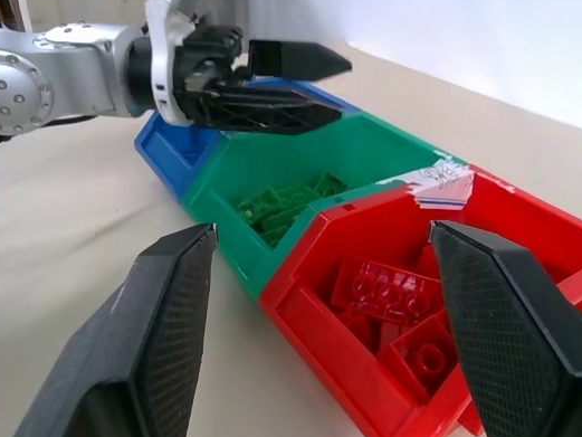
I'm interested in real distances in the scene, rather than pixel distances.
### How far is the point at [209, 226] located from the point at [530, 115]? Tell me briefly.
The distance is about 69.3cm.

### nearer the camera? the point at [321, 271] or the point at [151, 265]
Tell me briefly.
The point at [151, 265].

### Can you tell how far the point at [401, 146] is from the camera? Tell me briefly.
37.1cm, roughly.

### Of the point at [209, 226] and the point at [229, 121], which one is farther from the camera? Tell me briefly.
The farther one is the point at [229, 121].

### Which object, the point at [516, 345] or the point at [530, 115], has more distance to the camera? Tell me briefly.
The point at [530, 115], by depth.

